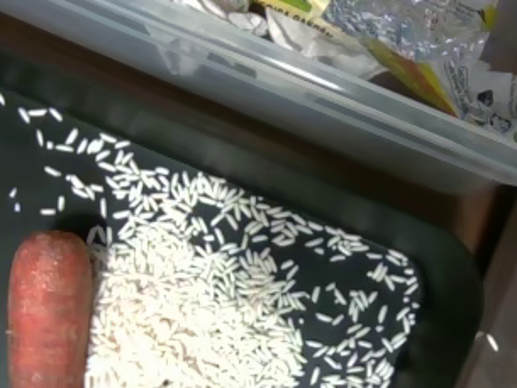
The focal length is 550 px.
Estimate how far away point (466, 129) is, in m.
0.121
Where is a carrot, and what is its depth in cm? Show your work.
Position in the image: (51, 265)
Opposite edges: (8, 334), (87, 341)
Size in the image = √((87 − 8)² + (341 − 334)²) = 79 px
Physical size ≈ 2.6 cm
Depth = focal length × physical size ÷ size in the image = 550 × 2.6 ÷ 79 = 18.1 cm
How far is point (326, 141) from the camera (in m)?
0.210
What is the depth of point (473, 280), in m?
0.214
